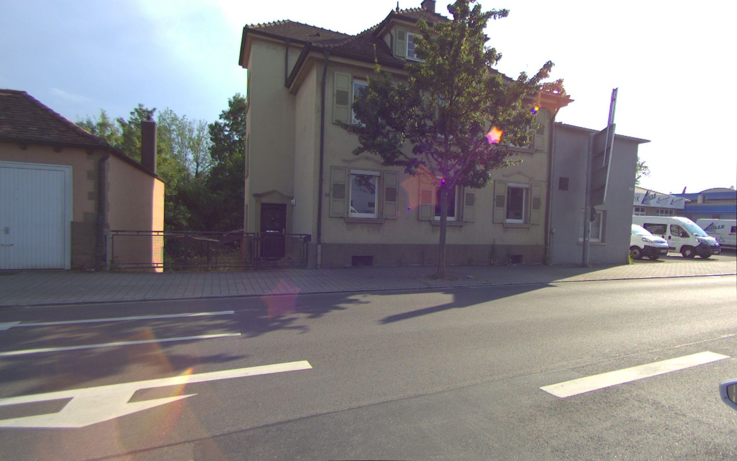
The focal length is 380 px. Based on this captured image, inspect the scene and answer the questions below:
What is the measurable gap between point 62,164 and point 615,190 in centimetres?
2053

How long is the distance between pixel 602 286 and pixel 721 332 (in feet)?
15.3

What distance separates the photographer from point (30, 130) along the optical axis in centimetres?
936

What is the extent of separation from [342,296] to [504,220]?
9.19 metres

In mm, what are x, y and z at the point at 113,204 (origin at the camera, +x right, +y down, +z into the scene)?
(-7522, -805, 11031)

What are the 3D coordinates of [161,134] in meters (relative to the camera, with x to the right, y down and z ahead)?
(-22.24, -10.02, 39.94)

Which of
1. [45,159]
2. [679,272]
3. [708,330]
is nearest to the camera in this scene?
[708,330]

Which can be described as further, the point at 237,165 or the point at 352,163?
the point at 237,165

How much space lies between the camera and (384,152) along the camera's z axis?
11041mm

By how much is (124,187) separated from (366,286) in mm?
8875

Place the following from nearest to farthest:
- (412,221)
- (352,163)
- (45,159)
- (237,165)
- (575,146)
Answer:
(45,159)
(352,163)
(412,221)
(575,146)
(237,165)

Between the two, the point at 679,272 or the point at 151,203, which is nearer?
the point at 679,272

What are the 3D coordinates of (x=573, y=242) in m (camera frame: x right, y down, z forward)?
(8.79, 0.39, 16.45)

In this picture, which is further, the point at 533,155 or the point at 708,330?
the point at 533,155

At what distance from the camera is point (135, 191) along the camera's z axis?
1386 centimetres

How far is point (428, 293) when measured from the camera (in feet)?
27.6

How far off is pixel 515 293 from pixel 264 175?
10.1 metres

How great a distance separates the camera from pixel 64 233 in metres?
9.69

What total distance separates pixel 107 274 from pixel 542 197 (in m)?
15.2

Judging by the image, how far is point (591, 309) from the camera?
729cm

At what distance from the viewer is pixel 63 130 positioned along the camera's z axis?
32.1 feet

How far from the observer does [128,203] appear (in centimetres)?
1278

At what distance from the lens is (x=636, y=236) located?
794 inches
